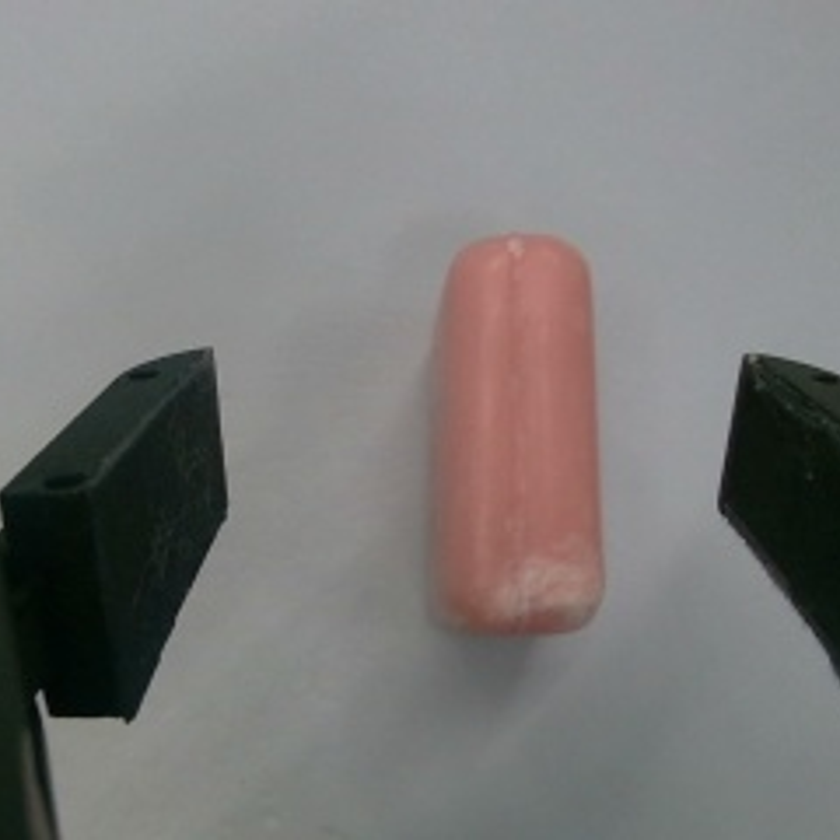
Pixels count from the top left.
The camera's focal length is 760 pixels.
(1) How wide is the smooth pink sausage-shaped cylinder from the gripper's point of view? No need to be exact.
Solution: ~3 cm
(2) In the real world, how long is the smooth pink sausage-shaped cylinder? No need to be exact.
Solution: ~8 cm
